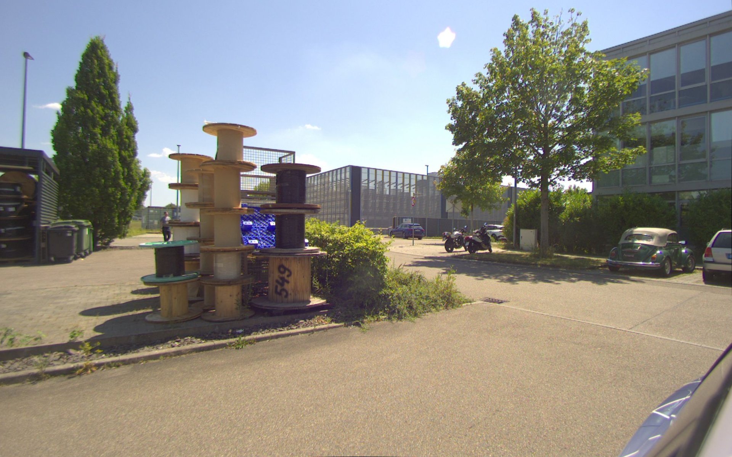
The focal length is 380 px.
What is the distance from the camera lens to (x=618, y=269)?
12564 mm

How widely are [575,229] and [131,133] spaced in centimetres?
2184

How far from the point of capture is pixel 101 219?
653 inches

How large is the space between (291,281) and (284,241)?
642 mm

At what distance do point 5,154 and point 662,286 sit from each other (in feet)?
64.8

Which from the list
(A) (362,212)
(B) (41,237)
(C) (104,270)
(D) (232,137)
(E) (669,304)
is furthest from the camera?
(A) (362,212)

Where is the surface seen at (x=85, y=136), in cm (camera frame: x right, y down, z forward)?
(-1193, -367, 1637)

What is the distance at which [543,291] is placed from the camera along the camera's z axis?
28.1 feet

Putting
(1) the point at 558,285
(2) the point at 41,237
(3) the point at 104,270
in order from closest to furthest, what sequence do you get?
(1) the point at 558,285, (3) the point at 104,270, (2) the point at 41,237

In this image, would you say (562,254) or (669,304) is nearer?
(669,304)

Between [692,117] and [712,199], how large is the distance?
633 cm

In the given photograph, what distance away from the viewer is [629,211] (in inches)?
666

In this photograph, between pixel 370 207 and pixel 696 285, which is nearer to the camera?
pixel 696 285

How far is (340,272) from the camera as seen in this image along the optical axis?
24.2 feet

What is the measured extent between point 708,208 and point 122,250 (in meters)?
24.9

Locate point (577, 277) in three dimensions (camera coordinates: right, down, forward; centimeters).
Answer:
(619, 146, 1086)

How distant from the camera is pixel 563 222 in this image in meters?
19.1

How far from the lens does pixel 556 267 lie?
507 inches

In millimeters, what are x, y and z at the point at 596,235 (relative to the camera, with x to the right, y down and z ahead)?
(11563, 518, 18616)

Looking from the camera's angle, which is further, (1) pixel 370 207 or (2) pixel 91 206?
(1) pixel 370 207

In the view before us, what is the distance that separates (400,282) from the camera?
24.1 feet

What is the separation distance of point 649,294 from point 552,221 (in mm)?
11771

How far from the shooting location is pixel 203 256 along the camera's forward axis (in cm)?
635
